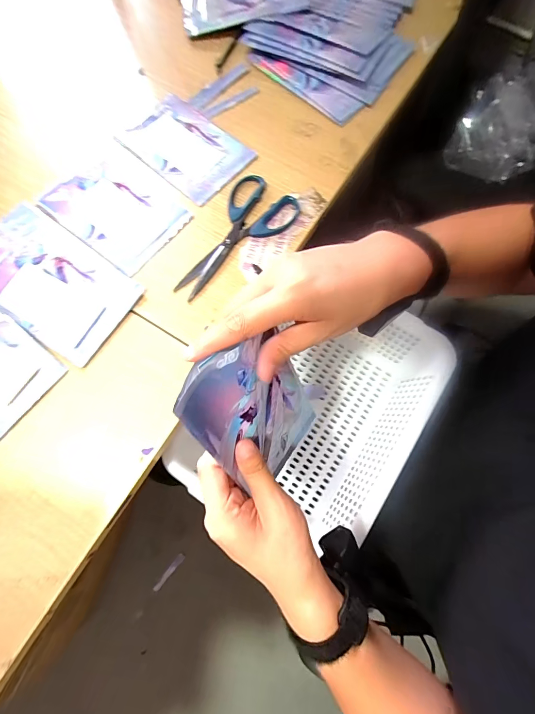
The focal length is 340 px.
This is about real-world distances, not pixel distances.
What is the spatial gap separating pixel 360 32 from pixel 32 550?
807 mm

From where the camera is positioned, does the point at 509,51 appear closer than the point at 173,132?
No

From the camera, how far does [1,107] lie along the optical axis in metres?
0.51

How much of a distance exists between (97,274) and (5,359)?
5.63 inches

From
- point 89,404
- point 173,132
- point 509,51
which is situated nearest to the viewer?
point 89,404

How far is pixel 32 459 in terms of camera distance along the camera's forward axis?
1.212 feet

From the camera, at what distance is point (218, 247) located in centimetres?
43.4

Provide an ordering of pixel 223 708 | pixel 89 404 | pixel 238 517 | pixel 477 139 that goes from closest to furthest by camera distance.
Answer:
pixel 238 517 < pixel 89 404 < pixel 477 139 < pixel 223 708

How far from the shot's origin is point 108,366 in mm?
397

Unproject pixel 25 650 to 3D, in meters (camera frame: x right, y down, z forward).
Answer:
(-0.233, 0.282, 0.325)

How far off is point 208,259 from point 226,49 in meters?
0.38

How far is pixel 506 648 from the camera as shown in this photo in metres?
0.20

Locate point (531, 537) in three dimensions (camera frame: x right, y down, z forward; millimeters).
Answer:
(172, 117, 219)

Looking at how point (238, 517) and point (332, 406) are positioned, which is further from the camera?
point (332, 406)

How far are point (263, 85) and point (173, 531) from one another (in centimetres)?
116.8

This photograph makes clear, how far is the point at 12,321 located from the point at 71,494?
8.44 inches

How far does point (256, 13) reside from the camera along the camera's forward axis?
539 millimetres

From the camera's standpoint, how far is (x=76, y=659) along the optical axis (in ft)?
2.91

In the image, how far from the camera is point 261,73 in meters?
0.53

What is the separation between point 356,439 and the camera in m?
0.52

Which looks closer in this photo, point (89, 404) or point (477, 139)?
point (89, 404)

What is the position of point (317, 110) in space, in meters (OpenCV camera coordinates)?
(0.076, -0.372, 0.509)

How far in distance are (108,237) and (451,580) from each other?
1.713ft
